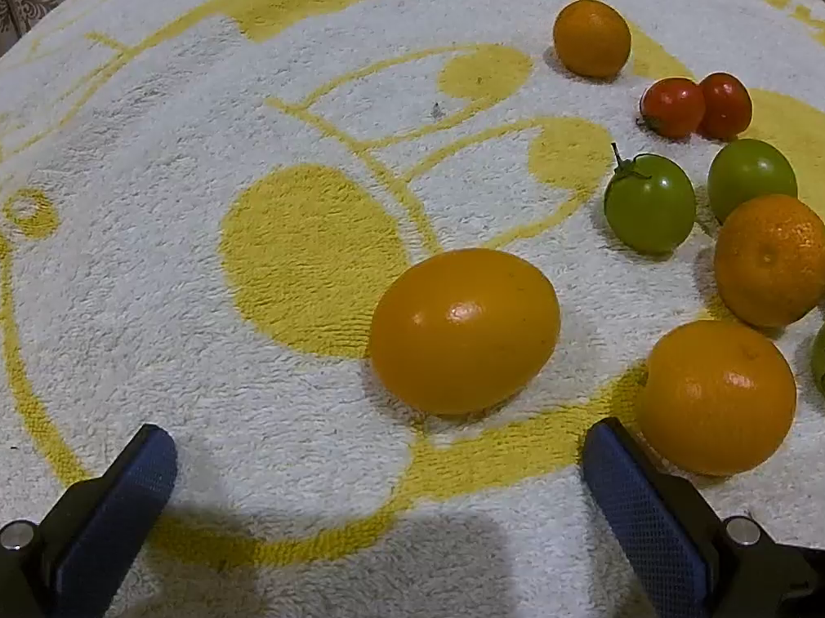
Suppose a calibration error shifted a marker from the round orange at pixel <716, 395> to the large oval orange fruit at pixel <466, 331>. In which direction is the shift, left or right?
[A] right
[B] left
[B]
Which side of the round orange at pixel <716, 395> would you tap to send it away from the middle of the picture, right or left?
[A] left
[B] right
[A]
